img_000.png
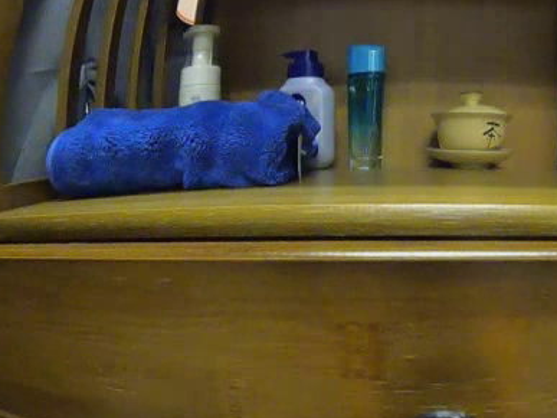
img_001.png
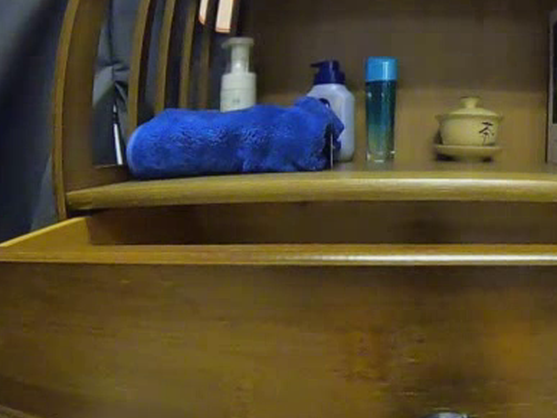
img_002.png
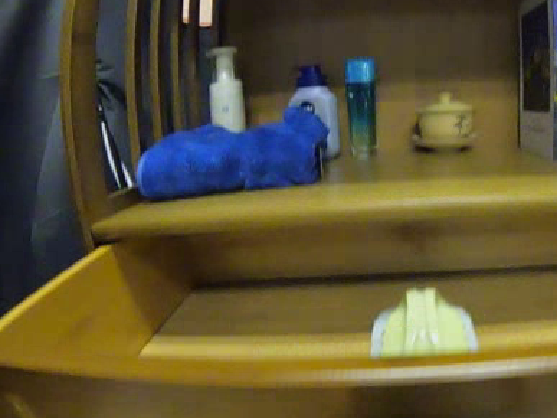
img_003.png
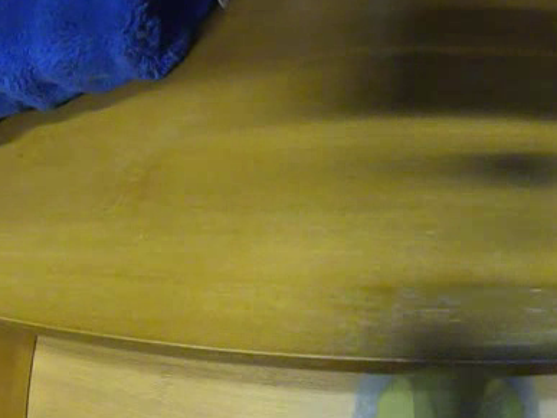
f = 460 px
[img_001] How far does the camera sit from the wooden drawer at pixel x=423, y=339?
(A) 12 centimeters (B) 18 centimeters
A

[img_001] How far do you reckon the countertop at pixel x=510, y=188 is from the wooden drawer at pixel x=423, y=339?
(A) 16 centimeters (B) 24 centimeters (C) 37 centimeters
A

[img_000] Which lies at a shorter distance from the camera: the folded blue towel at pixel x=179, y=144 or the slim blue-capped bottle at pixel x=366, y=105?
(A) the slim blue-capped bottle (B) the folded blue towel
B

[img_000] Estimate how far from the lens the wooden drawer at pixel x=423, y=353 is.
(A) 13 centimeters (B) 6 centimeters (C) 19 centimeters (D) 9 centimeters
A

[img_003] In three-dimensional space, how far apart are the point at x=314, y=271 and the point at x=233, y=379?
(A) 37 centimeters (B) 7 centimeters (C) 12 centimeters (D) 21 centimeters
B

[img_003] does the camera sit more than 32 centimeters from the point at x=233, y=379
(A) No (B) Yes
A

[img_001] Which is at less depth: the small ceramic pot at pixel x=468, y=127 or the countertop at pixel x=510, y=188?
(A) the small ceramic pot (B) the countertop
B

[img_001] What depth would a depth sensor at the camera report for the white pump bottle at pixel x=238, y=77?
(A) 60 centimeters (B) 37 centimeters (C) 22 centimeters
A

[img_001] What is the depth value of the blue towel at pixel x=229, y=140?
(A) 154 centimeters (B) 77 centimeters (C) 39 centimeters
C

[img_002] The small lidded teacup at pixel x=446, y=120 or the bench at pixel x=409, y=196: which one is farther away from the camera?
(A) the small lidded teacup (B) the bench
A

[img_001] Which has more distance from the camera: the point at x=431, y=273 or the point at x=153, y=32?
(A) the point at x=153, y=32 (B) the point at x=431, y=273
A

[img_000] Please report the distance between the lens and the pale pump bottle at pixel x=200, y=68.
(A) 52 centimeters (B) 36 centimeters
A

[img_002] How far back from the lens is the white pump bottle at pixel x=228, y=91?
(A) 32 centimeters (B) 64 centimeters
B

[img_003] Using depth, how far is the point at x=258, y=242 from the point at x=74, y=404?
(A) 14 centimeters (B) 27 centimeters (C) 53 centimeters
A

